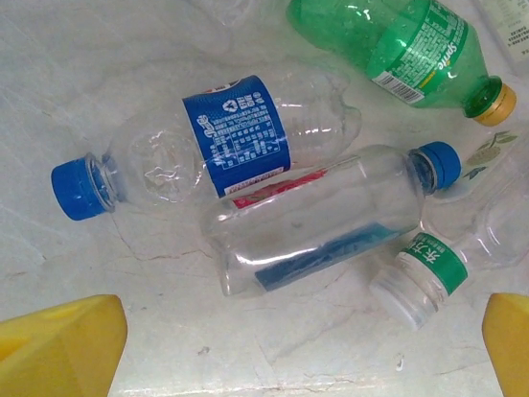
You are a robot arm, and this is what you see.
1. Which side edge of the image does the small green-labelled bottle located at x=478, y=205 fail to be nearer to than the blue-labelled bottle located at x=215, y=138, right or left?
left
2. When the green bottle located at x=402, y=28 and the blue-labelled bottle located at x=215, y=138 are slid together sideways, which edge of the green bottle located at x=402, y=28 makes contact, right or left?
left
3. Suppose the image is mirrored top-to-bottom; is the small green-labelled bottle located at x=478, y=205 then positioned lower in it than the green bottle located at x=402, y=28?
no
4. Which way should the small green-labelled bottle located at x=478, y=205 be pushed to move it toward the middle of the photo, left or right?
left
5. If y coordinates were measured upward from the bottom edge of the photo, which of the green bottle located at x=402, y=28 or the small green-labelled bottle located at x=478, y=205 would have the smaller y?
the small green-labelled bottle
